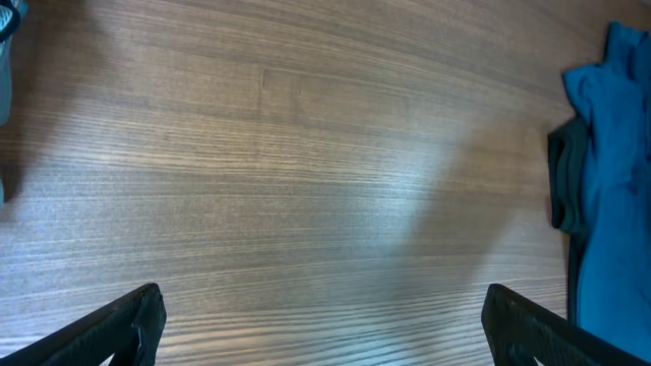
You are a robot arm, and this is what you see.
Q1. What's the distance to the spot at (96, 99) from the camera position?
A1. around 246 millimetres

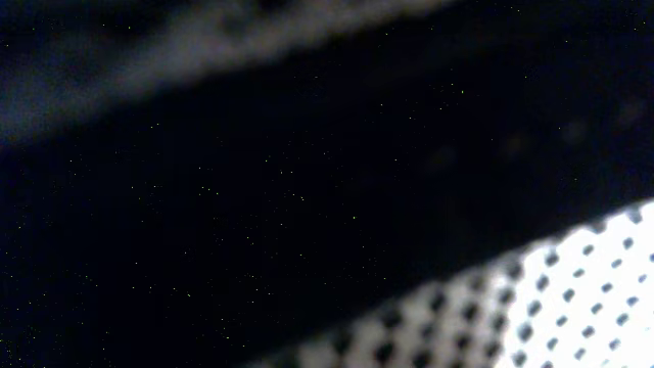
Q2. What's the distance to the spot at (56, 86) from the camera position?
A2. around 62 millimetres

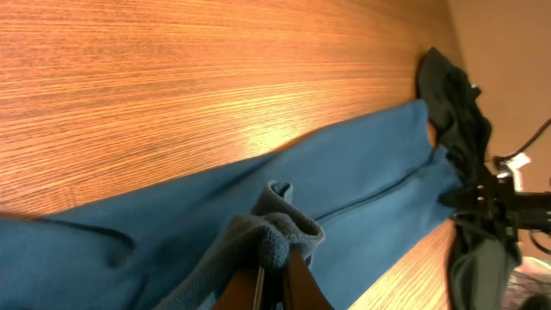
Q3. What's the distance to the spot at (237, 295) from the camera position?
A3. around 60 millimetres

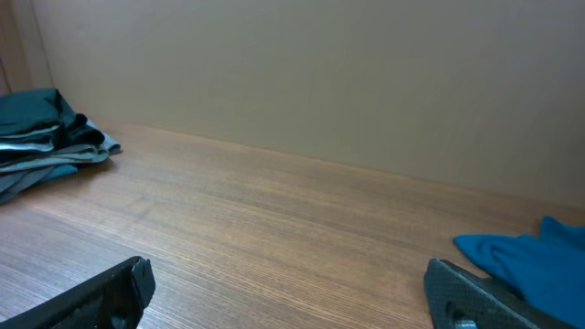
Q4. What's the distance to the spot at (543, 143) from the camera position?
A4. around 487 millimetres

